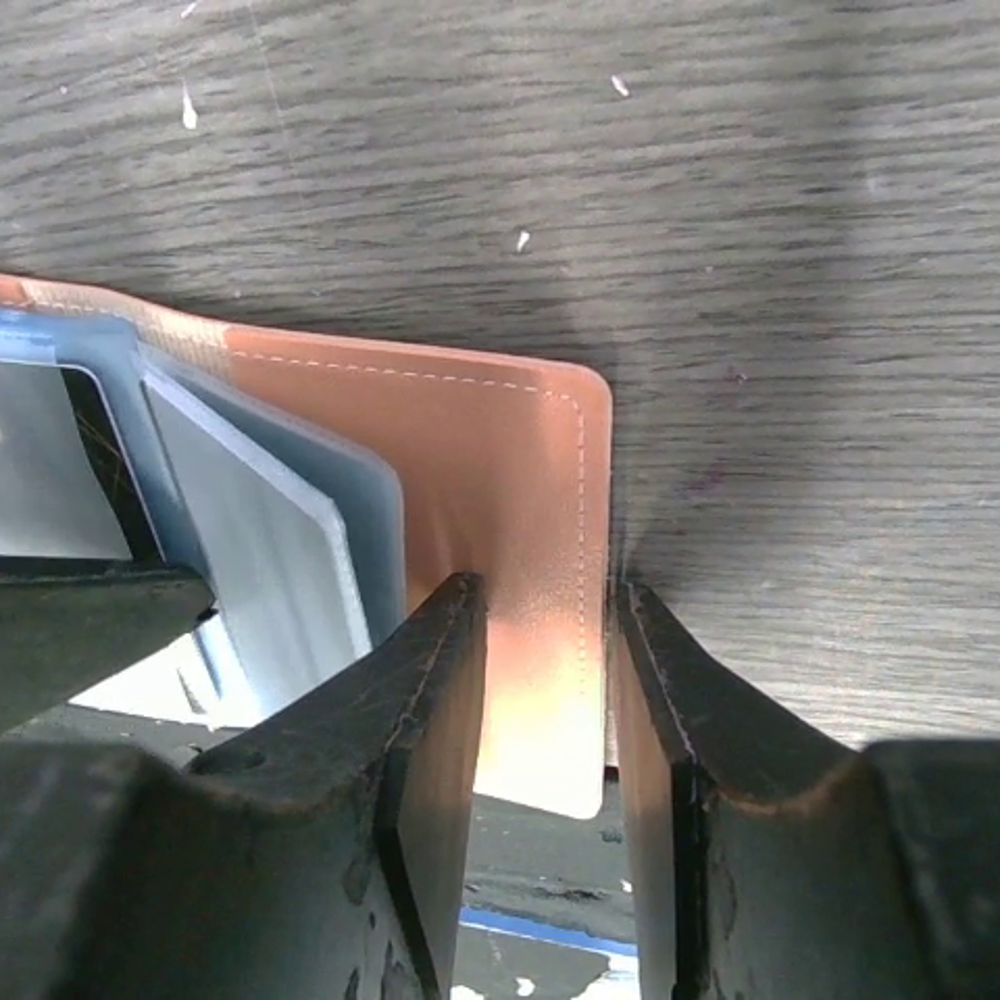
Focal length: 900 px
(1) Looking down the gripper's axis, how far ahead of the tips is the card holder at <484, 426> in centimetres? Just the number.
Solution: 1.4
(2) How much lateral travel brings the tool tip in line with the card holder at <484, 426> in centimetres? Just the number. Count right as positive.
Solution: -0.9
